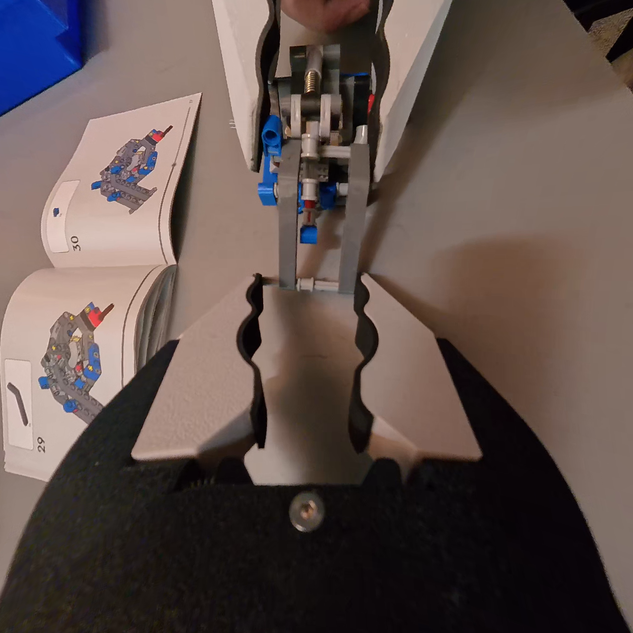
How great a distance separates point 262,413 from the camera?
0.079 m

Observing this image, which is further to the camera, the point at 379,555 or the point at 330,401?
the point at 330,401

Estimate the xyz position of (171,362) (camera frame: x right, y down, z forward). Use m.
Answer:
(-0.042, 0.013, 0.084)

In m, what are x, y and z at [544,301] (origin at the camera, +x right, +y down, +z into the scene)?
(0.101, -0.007, 0.132)

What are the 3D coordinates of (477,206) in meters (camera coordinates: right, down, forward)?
(0.080, -0.055, 0.147)

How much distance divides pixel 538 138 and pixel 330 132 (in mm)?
108

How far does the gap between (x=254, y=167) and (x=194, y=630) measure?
0.440 ft

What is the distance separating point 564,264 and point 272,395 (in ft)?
0.491

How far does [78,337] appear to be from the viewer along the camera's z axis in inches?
6.52

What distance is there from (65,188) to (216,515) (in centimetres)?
25.8

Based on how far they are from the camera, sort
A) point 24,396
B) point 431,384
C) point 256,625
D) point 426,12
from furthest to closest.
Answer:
point 24,396, point 426,12, point 431,384, point 256,625

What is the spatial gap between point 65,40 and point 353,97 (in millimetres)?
277

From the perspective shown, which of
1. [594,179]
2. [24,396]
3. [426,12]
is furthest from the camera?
[24,396]

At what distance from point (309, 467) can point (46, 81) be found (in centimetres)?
38.5

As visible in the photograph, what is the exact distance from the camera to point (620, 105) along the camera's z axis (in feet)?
0.457

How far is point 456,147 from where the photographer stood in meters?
0.155

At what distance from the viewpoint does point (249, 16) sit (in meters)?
0.100

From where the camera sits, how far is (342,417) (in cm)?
14.4

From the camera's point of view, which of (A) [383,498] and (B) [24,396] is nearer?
(A) [383,498]

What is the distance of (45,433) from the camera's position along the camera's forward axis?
6.87 inches

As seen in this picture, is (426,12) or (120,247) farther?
(120,247)

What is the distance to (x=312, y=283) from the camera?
0.142 meters

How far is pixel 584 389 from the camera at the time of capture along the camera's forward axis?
123 millimetres
